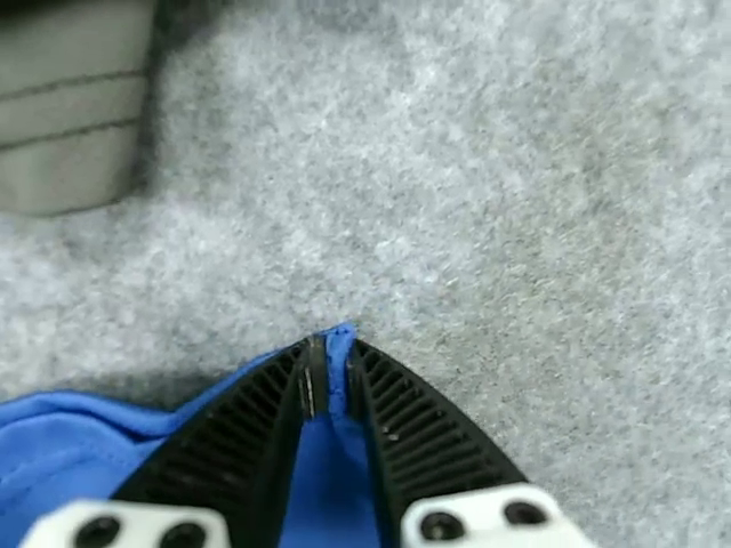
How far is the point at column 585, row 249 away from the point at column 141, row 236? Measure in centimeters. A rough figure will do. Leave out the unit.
12
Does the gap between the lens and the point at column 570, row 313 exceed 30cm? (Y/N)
N
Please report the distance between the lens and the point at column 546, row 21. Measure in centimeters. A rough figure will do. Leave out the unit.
13
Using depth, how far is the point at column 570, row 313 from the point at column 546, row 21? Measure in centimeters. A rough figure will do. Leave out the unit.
8
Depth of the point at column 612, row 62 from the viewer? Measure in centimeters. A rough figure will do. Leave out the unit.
13
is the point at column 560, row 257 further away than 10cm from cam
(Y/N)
Y
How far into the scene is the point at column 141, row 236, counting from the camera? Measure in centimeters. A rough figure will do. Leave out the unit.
12
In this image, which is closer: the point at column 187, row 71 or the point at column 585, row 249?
point at column 187, row 71
